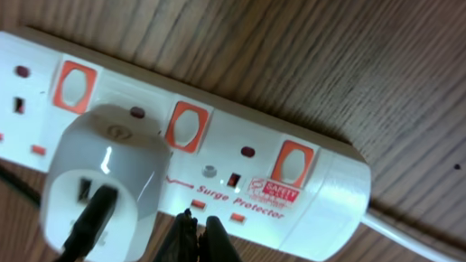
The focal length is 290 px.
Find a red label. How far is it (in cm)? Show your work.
Position in the image: (274, 190)
Edges: (265, 186), (296, 197)
Apparent size = √((296 − 265)² + (197 − 186)²) = 33 px
True size ≈ 1.7 cm
Distance = focal length × true size ÷ apparent size = 290 × 1.7 ÷ 33 = 14.9 cm
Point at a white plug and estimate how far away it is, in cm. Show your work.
Position in the image: (111, 154)
Edges: (49, 170), (158, 200)
Apparent size = √((158 − 49)² + (200 − 170)²) = 113 px
True size ≈ 4.5 cm
Distance = focal length × true size ÷ apparent size = 290 × 4.5 ÷ 113 = 11.5 cm
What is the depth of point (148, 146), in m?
0.116
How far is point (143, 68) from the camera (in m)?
0.149
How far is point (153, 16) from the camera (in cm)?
14.0
